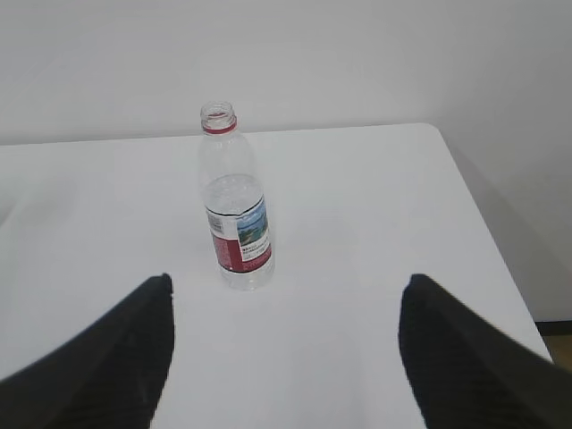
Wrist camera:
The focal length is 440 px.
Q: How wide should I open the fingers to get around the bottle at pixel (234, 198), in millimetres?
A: 58
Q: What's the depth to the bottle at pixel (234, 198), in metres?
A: 0.409
